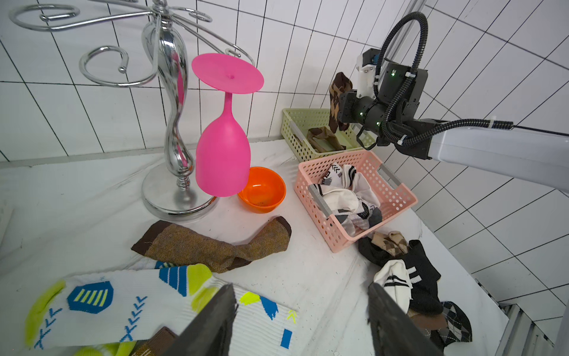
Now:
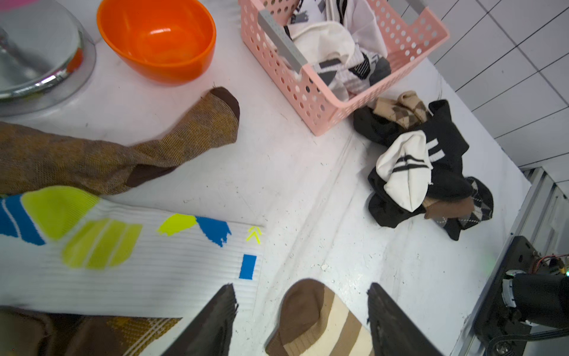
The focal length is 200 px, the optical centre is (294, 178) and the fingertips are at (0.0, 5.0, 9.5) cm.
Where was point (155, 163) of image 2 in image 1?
[245, 258]
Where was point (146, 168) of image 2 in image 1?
[239, 260]
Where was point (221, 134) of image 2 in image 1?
[280, 245]
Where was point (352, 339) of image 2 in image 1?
out of view
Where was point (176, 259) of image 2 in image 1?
[246, 321]
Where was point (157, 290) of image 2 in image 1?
[236, 340]
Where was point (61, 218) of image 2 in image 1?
[197, 283]
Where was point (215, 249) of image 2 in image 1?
[268, 321]
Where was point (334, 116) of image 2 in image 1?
[346, 243]
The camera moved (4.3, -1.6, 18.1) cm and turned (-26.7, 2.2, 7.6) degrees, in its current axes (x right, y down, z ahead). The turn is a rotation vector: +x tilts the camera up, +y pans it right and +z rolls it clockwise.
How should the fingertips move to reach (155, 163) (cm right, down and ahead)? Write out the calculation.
Match in image 1: (245, 258)
Lens distortion: small
Without the rotation = (245, 258) rotated by (26.7, -2.2, -7.6) degrees = (245, 167)
Disparity in x = 245 − 155 = 90 px
Pixels from centre = 245 − 294 = -49 px
Depth = (focal length × move right − pixels from centre × move ahead) / disparity = (200 × 4.3 − (-49) × 18.1) / 90 = (860 − (-886.9)) / 90 = 1746.9 / 90 = 19.4 cm
Right of the camera = (x − centre x) × depth / focal length = (155 − 294) × 19.4 / 200 = -13.5 cm
Down from the camera = (y − centre y) × depth / focal length = (163 − 178) × 19.4 / 200 = -1.5 cm
Offset = (right, down, depth) − fingertips = (-13.5, -1.5, 19.4) − (0.0, 5.0, 9.5) = (-13.5, -6.5, 9.9) cm
Between the fingers? no
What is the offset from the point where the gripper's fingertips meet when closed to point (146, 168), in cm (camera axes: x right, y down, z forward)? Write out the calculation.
Match in image 1: (239, 260)
Lens distortion: small
Without the rotation = (239, 260) rotated by (26.7, -2.2, -7.6) degrees = (240, 170)
Disparity in x = 240 − 146 = 94 px
Pixels from centre = 240 − 294 = -54 px
Depth = (focal length × move right − pixels from centre × move ahead) / disparity = (200 × 4.3 − (-54) × 18.1) / 94 = (860 − (-977.4)) / 94 = 1837.4 / 94 = 19.5 cm
Right of the camera = (x − centre x) × depth / focal length = (146 − 294) × 19.5 / 200 = -14.4 cm
Down from the camera = (y − centre y) × depth / focal length = (168 − 178) × 19.5 / 200 = -1.0 cm
Offset = (right, down, depth) − fingertips = (-14.4, -1.0, 19.5) − (0.0, 5.0, 9.5) = (-14.4, -6.0, 10.0) cm
Between the fingers? no
